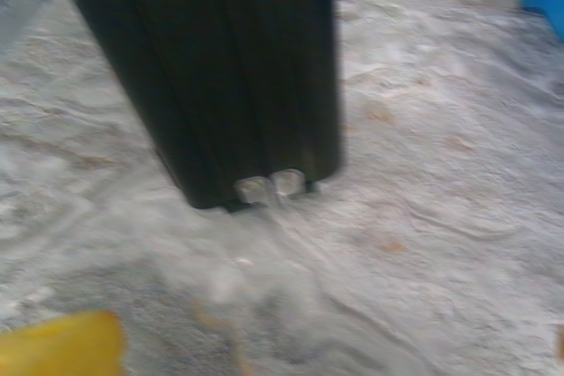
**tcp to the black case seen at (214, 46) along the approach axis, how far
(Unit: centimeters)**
About 4.6 cm.

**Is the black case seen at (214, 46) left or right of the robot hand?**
Left, judging by the image.

